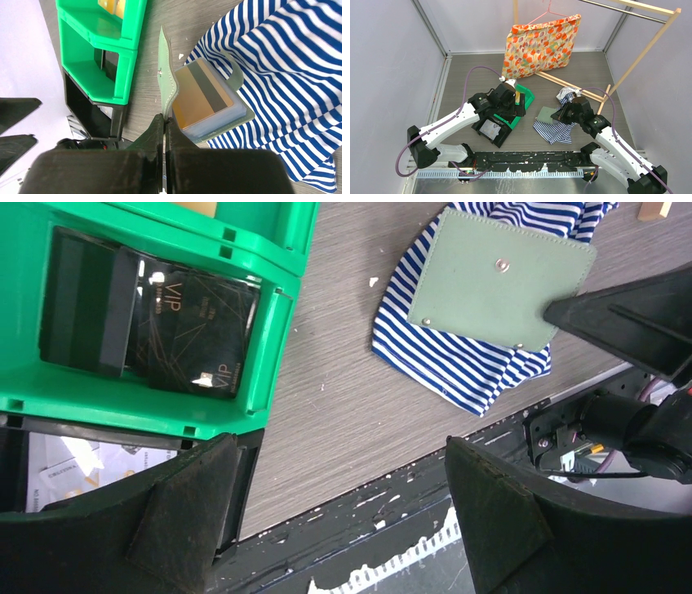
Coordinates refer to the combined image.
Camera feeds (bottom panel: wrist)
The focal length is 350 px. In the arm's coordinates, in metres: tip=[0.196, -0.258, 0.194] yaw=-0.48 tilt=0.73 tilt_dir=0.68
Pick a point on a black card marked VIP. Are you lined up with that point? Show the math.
Black card marked VIP: pixel (196, 332)
Going straight down, the gripper lands at: (274, 380)
Offset right in the picture ≈ -0.060 m
Offset up in the picture ≈ 0.042 m
Picture right, in the arm's axes = (cos(yaw), sin(yaw)) = (cos(-0.48), sin(-0.48)) = (0.887, -0.462)
Picture up, in the arm's axes = (-sin(yaw), cos(yaw)) = (0.462, 0.887)
Move = offset right · picture right + offset up · picture up = -0.060 · (0.887, -0.462) + 0.042 · (0.462, 0.887) = (-0.034, 0.065) m
Goal = tip + move = (0.196, -0.258) + (-0.034, 0.065) = (0.162, -0.193) m
Length of the move = √((-0.034)² + 0.065²) = 0.073 m
Lined up (within 0.02 m)? 0.073 ≥ 0.02, so no
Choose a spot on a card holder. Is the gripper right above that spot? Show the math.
Card holder: pixel (498, 279)
Going straight down, the gripper lands at: (274, 380)
Offset right in the picture ≈ 0.136 m
Offset up in the picture ≈ 0.079 m
Picture right, in the arm's axes = (cos(yaw), sin(yaw)) = (cos(-0.48), sin(-0.48)) = (0.887, -0.462)
Picture up, in the arm's axes = (-sin(yaw), cos(yaw)) = (0.462, 0.887)
Move = offset right · picture right + offset up · picture up = 0.136 · (0.887, -0.462) + 0.079 · (0.462, 0.887) = (0.157, 0.007) m
Goal = tip + move = (0.196, -0.258) + (0.157, 0.007) = (0.353, -0.251) m
Length of the move = √(0.157² + 0.007²) = 0.157 m
Lined up (within 0.02 m)? 0.157 ≥ 0.02, so no
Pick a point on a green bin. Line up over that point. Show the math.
Green bin: pixel (163, 414)
Going straight down, the gripper lands at: (274, 380)
Offset right in the picture ≈ -0.082 m
Offset up in the picture ≈ -0.008 m
Picture right, in the arm's axes = (cos(yaw), sin(yaw)) = (cos(-0.48), sin(-0.48)) = (0.887, -0.462)
Picture up, in the arm's axes = (-sin(yaw), cos(yaw)) = (0.462, 0.887)
Move = offset right · picture right + offset up · picture up = -0.082 · (0.887, -0.462) + (-0.008) · (0.462, 0.887) = (-0.076, 0.031) m
Goal = tip + move = (0.196, -0.258) + (-0.076, 0.031) = (0.120, -0.227) m
Length of the move = √((-0.076)² + 0.031²) = 0.082 m
Lined up to begin with (within 0.02 m)? 0.082 ≥ 0.02, so no
